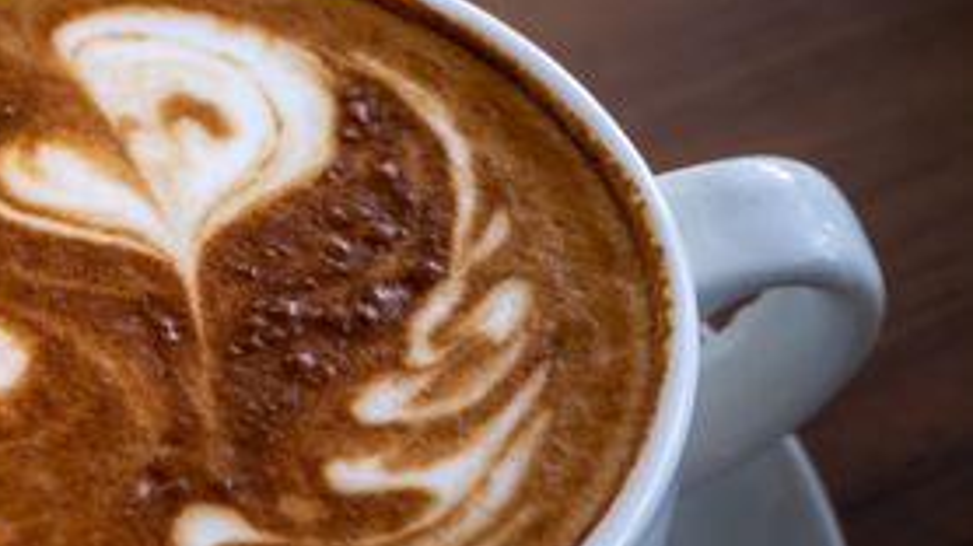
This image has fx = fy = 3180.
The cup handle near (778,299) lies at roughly 12.9 inches from the camera.
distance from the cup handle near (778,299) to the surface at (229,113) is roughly 2.4 inches
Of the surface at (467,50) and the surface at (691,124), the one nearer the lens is the surface at (467,50).
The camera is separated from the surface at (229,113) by 12.9 inches.
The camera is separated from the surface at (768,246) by 12.0 inches.
